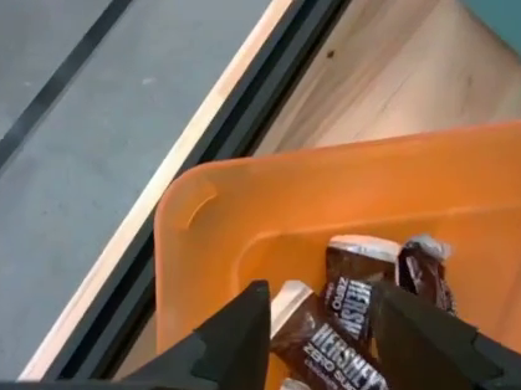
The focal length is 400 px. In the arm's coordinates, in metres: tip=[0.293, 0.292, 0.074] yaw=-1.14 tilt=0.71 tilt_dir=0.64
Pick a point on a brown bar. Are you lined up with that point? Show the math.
Brown bar: pixel (338, 364)
Where the gripper would land if it went straight down: (336, 320)
Gap right in the picture ≈ 0.000 m
Gap up in the picture ≈ -0.017 m
Picture right, in the arm's axes = (cos(yaw), sin(yaw)) = (cos(-1.14), sin(-1.14)) = (0.418, -0.909)
Picture up, in the arm's axes = (-sin(yaw), cos(yaw)) = (0.909, 0.418)
Move = gap right * picture right + gap up * picture up = 0.000 * (0.418, -0.909) + (-0.017) * (0.909, 0.418) = (-0.015, -0.007) m
Target = tip + move = (0.293, 0.292) + (-0.015, -0.007) = (0.278, 0.285) m
Distance to move = sqrt((-0.015)^2 + (-0.007)^2) = 0.017 m
Lined up (within 0.02 m)? 0.017 < 0.02, so yes
